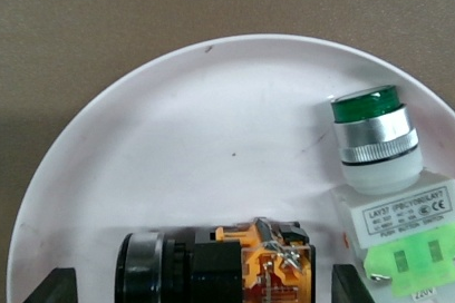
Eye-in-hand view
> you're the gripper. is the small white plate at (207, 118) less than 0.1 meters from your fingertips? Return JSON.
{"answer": true}
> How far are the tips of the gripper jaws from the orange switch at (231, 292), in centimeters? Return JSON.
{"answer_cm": 2.4}
